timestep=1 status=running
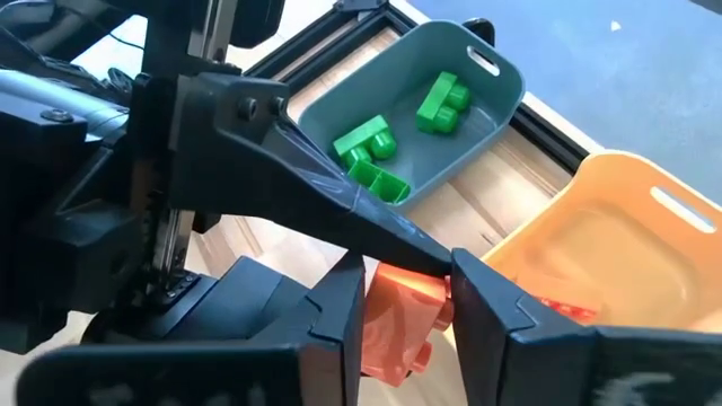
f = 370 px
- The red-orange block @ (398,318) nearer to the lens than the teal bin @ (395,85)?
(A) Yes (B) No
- A
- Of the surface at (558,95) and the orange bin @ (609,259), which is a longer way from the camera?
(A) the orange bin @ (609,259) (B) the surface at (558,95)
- B
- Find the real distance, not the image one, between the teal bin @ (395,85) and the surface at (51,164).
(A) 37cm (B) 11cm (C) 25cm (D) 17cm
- A
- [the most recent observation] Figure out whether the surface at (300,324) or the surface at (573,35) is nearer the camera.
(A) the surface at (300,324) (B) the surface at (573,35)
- A
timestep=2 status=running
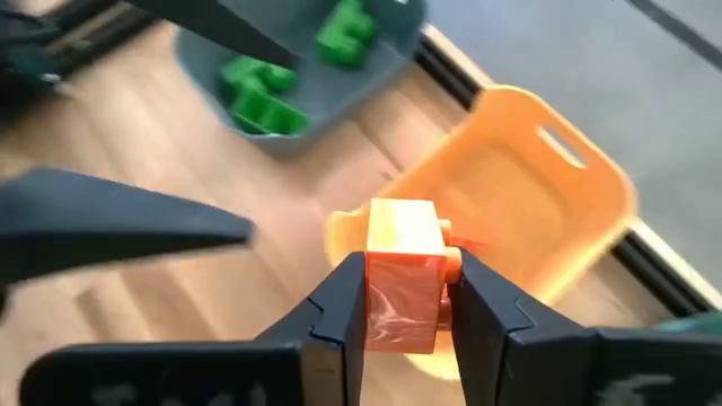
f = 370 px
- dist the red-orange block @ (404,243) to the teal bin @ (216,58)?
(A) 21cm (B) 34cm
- B
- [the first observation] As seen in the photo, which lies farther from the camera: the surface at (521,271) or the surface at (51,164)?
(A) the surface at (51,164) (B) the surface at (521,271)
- B
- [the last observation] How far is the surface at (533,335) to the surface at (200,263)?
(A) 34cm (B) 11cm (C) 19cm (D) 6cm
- A
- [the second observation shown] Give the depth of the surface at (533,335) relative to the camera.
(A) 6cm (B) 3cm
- A
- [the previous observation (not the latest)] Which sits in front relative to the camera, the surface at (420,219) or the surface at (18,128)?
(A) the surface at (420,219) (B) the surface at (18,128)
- B
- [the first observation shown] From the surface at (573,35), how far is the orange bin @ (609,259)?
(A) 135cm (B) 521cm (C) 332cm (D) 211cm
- A
